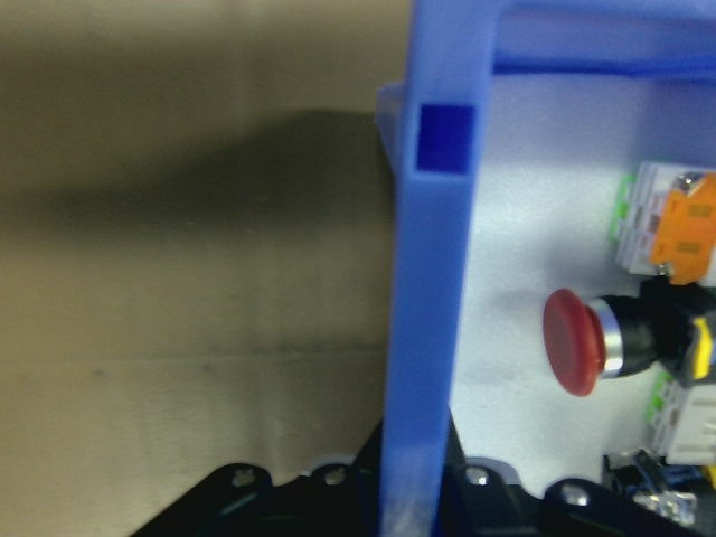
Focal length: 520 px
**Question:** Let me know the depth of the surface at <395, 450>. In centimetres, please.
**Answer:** Looks like 10.2 centimetres.

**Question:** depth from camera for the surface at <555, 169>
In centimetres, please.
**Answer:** Its depth is about 20.8 centimetres.

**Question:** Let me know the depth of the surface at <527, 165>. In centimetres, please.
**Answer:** About 20.7 centimetres.

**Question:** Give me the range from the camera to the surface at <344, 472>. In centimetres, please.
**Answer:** Maybe 11.7 centimetres.

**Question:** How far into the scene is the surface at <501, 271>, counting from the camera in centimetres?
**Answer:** I'd estimate 21.9 centimetres.

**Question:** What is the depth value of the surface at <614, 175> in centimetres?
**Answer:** It's about 20.8 centimetres away.

